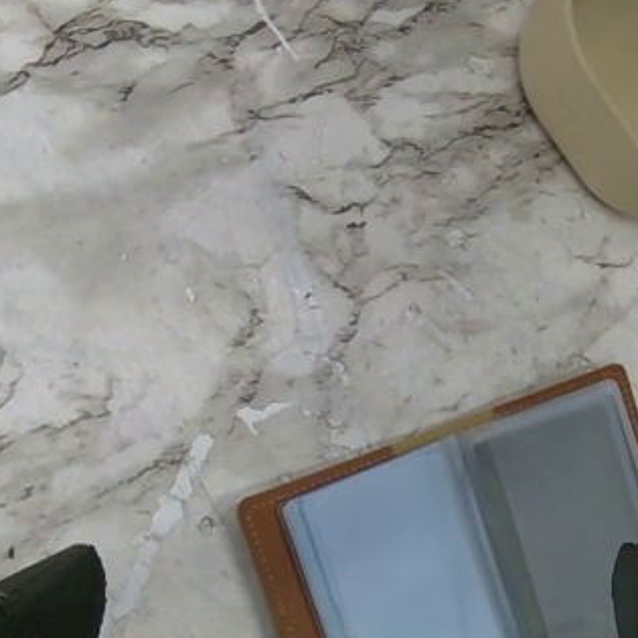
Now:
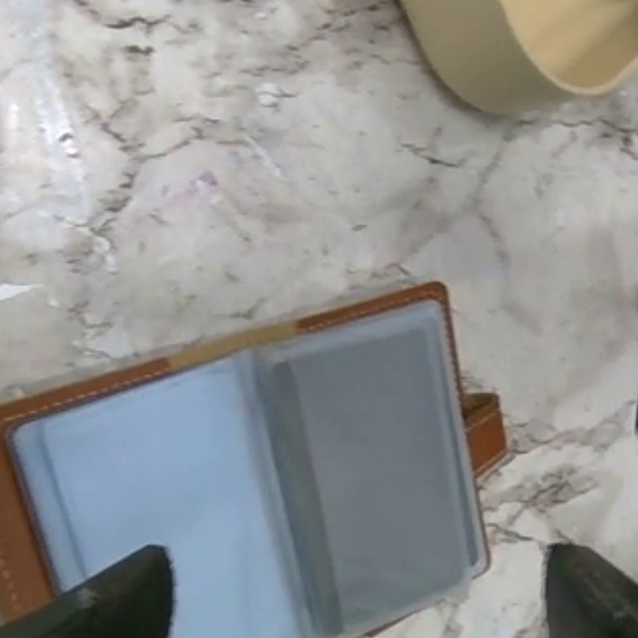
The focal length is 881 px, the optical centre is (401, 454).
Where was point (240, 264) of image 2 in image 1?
[444, 369]
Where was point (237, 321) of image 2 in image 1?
[446, 413]
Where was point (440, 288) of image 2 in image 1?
[618, 369]
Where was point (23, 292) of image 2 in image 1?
[285, 407]
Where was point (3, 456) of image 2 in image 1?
[276, 525]
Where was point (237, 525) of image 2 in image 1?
[454, 573]
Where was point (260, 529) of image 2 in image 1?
[473, 577]
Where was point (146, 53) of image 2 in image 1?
[361, 226]
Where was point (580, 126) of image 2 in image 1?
out of view
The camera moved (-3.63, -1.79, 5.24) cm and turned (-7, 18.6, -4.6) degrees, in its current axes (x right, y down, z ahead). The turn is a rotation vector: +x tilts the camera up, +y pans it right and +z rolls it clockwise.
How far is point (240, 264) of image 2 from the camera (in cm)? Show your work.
Same point in image 1: (444, 369)
Lens distortion: small
Corrected for the turn = (444, 369) rotated by (7, -18.6, 4.6) degrees = (161, 244)
Disparity in x = 161 - 240 = -79 px
Pixels from centre = 161 - 401 = -240 px
Depth = (focal length × move right - pixels from centre × move ahead) / disparity = (881 × (-3.63) - (-240) × 5.24) / (-79) = (-3198.03 - (-1257.6)) / (-79) = -1940.43 / (-79) = 24.6 cm
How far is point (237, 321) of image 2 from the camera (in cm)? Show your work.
Same point in image 1: (446, 413)
Lens distortion: small
Corrected for the turn = (446, 413) rotated by (7, -18.6, 4.6) degrees = (160, 292)
Disparity in x = 160 - 237 = -77 px
Pixels from centre = 160 - 401 = -241 px
Depth = (focal length × move right - pixels from centre × move ahead) / disparity = (881 × (-3.63) - (-241) × 5.24) / (-77) = (-3198.03 - (-1262.84)) / (-77) = -1935.19 / (-77) = 25.1 cm
